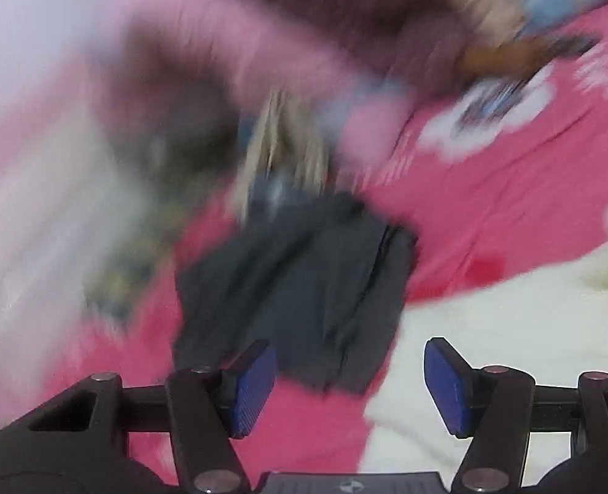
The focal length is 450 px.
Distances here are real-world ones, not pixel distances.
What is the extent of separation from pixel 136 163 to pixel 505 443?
1.22 metres

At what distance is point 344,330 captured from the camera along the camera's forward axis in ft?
1.64

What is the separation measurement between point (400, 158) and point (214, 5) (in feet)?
1.40

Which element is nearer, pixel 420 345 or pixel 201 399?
pixel 201 399

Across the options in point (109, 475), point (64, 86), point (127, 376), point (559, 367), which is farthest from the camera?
point (64, 86)

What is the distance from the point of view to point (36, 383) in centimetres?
94.9

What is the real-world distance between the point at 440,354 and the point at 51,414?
91mm

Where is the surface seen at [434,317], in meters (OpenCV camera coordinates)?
(0.130, 0.072, 0.447)

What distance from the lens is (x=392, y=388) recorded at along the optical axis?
1.365 feet

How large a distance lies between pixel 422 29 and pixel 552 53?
254 mm

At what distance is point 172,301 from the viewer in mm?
847

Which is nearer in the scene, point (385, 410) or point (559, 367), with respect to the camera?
point (559, 367)

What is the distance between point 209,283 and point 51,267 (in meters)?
0.66

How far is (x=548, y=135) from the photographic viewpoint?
0.53m

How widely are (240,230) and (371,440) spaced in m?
0.33

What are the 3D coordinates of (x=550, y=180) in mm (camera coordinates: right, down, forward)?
(281, -75, 471)

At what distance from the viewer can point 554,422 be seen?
0.255ft

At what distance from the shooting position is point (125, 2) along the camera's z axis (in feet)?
2.47

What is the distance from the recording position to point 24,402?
36.08 inches

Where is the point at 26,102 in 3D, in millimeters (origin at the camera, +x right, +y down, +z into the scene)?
(-754, -375, 1028)

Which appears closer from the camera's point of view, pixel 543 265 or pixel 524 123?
pixel 543 265

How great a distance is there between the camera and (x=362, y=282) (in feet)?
1.73

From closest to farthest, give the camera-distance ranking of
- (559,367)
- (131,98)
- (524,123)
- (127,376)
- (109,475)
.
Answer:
(109,475) < (559,367) < (524,123) < (127,376) < (131,98)
